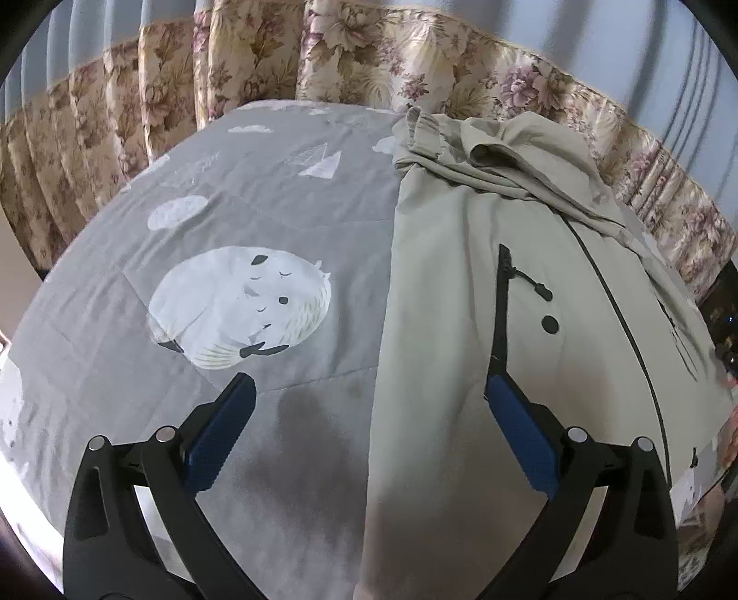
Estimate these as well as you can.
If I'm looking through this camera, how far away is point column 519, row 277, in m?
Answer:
Roughly 0.201 metres
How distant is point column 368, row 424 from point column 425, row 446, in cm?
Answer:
Roughly 3.9 centimetres
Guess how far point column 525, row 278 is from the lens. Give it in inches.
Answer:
Roughly 7.8 inches
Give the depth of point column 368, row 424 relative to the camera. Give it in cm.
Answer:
Roughly 12.8 centimetres
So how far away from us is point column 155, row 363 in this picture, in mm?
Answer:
Roughly 125 millimetres
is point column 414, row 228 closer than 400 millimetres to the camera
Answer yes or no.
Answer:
Yes
